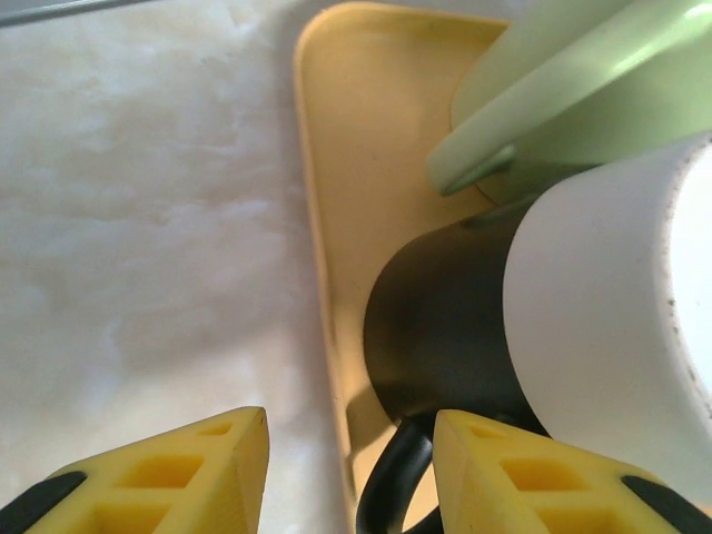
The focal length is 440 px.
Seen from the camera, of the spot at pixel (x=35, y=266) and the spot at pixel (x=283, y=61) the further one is the spot at pixel (x=283, y=61).
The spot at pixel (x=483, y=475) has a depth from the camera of 6.4 cm.
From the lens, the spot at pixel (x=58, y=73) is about 14.4 cm away.
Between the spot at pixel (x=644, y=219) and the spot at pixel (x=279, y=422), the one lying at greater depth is the spot at pixel (x=279, y=422).
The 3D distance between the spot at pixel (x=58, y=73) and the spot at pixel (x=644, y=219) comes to 17.2 cm.
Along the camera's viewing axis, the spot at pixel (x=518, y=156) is 15.6 cm out.
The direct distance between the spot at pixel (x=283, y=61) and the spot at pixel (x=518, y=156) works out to 9.6 cm.
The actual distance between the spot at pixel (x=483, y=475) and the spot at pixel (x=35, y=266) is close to 13.7 cm.
